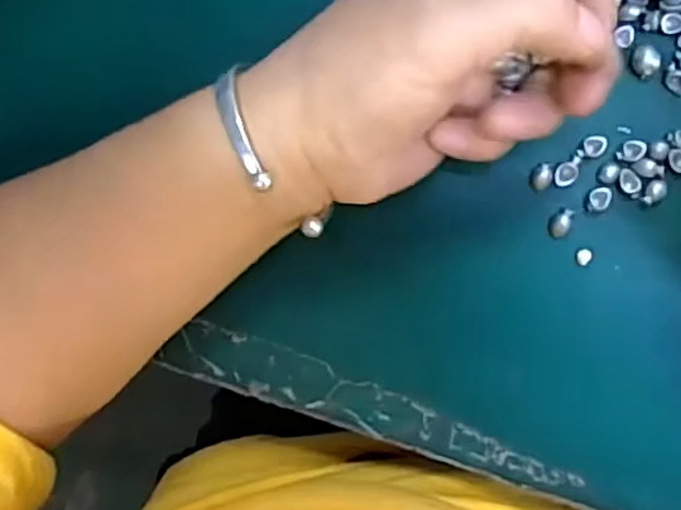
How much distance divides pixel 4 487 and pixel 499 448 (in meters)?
0.159

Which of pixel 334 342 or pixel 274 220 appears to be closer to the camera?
pixel 274 220

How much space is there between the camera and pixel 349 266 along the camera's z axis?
27.4 cm

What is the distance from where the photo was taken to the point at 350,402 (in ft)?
0.917

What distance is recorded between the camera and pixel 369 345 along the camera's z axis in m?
0.277

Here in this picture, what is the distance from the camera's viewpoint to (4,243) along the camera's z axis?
0.221 meters

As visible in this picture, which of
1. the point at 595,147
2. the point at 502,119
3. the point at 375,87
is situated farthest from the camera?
the point at 595,147

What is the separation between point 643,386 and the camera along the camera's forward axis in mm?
260

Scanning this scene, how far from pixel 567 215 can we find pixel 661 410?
77mm

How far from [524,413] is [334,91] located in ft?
0.489

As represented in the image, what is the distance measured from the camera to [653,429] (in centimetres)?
26.0

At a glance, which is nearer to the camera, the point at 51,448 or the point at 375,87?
the point at 375,87

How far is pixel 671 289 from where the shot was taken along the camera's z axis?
25.5 centimetres

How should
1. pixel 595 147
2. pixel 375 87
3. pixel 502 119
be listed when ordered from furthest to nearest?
pixel 595 147, pixel 502 119, pixel 375 87

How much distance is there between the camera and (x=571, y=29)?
0.555 ft

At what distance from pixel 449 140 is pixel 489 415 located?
0.361 ft

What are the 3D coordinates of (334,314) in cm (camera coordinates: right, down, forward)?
(-0.1, 2.1, 27.7)

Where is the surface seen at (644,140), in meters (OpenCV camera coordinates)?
(0.113, -0.042, 0.252)

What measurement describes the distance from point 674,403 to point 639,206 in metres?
0.072

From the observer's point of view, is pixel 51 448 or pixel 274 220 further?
pixel 51 448

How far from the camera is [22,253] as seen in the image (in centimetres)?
21.6

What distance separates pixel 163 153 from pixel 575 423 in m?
0.173

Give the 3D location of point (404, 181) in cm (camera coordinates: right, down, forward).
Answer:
(2.2, -2.5, 23.0)
